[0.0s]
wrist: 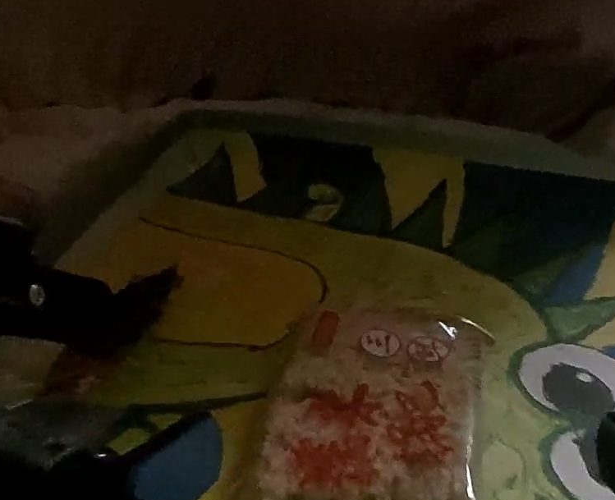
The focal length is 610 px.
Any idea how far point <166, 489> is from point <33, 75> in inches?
20.1 inches.
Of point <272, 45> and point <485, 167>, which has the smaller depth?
Point <485, 167>.
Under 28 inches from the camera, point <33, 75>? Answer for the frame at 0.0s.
Yep.
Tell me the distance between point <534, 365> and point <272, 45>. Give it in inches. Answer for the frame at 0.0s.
19.0 inches.
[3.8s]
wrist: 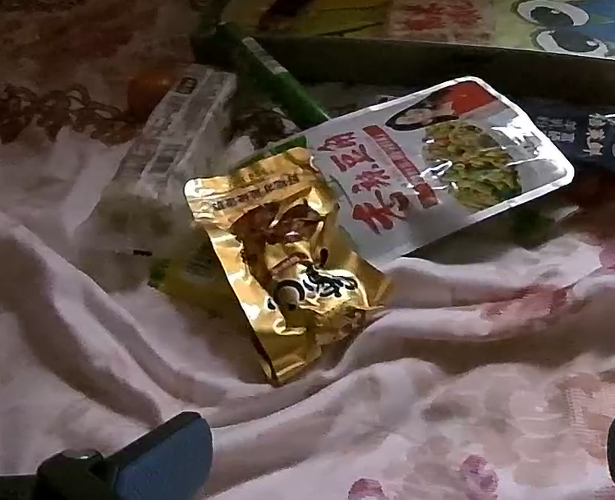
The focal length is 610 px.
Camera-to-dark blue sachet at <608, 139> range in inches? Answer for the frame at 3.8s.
11.0 inches.
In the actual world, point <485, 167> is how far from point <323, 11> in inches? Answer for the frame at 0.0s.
12.1 inches.
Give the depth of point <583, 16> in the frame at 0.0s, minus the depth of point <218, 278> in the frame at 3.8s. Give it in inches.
8.3 inches.
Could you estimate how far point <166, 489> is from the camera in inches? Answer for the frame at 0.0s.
4.1 inches.
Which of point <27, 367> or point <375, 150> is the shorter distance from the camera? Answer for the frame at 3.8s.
Point <27, 367>.
